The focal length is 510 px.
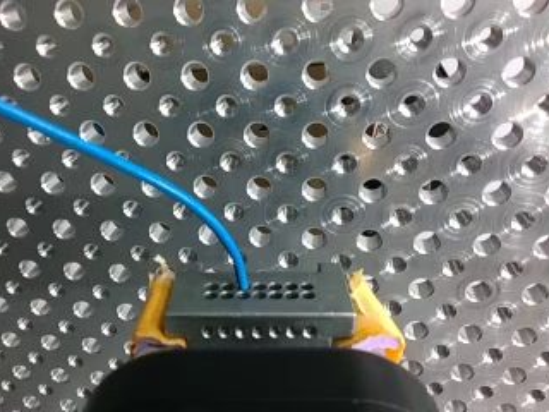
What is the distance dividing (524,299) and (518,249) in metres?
0.022

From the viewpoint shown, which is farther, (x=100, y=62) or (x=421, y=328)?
(x=421, y=328)

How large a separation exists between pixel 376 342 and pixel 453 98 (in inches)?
3.38

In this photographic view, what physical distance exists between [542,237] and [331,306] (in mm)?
102

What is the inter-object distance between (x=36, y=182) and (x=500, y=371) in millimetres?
198

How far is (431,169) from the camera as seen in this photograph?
177 mm

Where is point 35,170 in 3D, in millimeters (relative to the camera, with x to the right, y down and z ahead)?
(-91, -13, 194)

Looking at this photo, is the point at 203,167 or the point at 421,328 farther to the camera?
the point at 421,328

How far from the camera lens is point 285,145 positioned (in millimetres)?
179

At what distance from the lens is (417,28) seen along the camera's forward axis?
0.520ft

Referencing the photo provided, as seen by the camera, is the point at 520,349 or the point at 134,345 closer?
the point at 134,345

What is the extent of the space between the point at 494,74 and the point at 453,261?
6.7cm

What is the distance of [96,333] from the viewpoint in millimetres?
228

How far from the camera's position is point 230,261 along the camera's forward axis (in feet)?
0.666

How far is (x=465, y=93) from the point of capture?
0.542ft

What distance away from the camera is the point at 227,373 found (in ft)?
0.276

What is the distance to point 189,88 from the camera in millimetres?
174

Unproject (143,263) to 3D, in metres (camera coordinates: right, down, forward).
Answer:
(-0.054, 0.023, 0.208)

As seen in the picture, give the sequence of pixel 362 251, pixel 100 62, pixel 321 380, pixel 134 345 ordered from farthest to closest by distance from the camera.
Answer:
pixel 362 251 > pixel 100 62 > pixel 134 345 > pixel 321 380

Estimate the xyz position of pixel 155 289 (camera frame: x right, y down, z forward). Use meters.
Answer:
(-0.032, 0.022, 0.135)

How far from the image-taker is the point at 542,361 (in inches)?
8.15

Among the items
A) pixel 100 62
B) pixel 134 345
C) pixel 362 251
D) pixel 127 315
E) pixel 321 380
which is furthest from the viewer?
pixel 127 315

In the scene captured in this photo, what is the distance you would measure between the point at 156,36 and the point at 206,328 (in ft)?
0.323
